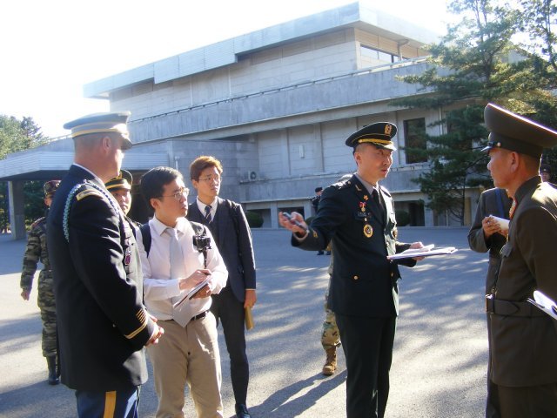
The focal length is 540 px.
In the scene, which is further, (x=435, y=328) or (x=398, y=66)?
(x=398, y=66)

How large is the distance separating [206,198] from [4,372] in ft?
11.1

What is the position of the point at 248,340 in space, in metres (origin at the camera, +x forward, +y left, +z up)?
(6.66, 0.37, -1.63)

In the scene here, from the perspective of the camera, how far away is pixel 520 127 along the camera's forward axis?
2846 mm

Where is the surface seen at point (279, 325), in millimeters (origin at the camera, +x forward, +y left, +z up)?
(7273, -18, -1577)

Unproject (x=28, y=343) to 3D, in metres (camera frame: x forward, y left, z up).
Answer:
(7.18, 3.35, -1.80)

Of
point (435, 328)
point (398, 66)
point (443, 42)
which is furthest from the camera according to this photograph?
point (398, 66)

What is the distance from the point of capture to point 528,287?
8.96 feet

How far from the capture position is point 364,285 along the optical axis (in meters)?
3.63

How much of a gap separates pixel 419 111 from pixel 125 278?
26.8 m

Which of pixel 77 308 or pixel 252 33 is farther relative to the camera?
pixel 252 33

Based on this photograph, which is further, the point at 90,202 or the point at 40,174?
the point at 40,174

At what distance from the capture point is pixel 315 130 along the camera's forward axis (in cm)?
3167

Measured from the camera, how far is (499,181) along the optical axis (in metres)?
2.99

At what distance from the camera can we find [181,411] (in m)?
3.59

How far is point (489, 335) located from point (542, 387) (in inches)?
15.5

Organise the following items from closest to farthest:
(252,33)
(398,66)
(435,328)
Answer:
(435,328), (398,66), (252,33)

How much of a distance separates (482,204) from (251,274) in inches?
90.2

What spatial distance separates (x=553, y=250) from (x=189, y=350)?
229 cm

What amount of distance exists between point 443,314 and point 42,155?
23407 mm

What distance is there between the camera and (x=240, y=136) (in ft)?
113

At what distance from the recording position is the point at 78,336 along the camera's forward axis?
8.63 feet

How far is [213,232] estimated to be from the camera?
459 centimetres
